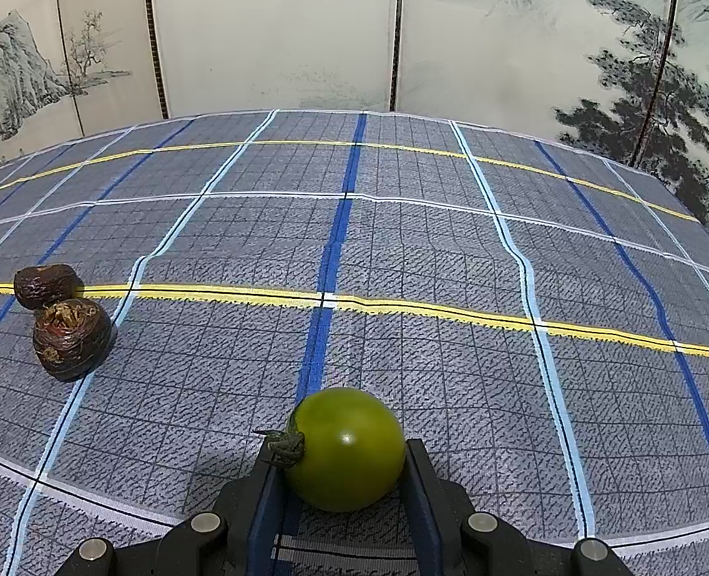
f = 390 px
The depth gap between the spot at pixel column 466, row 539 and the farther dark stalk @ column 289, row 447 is 28 mm.
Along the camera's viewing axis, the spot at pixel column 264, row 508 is 76 mm out.
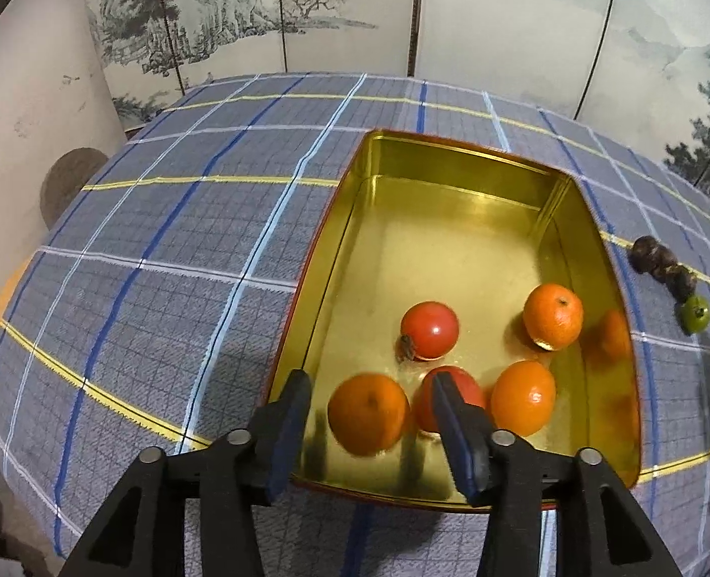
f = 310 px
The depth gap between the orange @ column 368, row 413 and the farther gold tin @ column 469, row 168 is 104 mm.
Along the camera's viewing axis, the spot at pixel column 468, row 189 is 245 mm out.
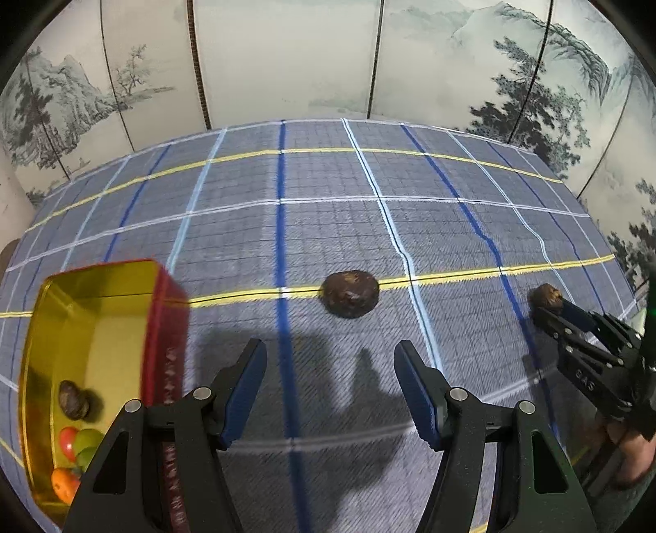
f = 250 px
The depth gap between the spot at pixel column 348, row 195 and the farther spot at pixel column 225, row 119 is 345 mm.
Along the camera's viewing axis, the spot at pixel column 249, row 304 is 182 mm out.
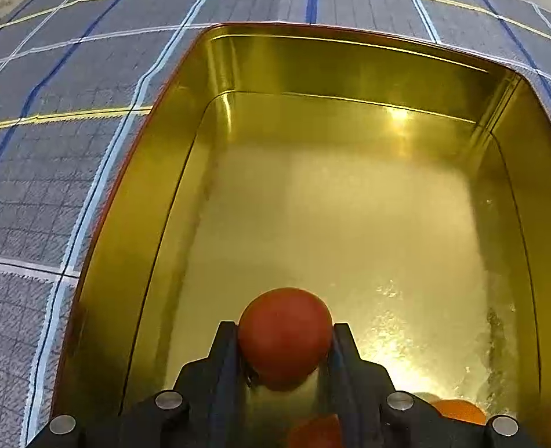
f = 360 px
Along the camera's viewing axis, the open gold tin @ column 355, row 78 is 182 mm out.
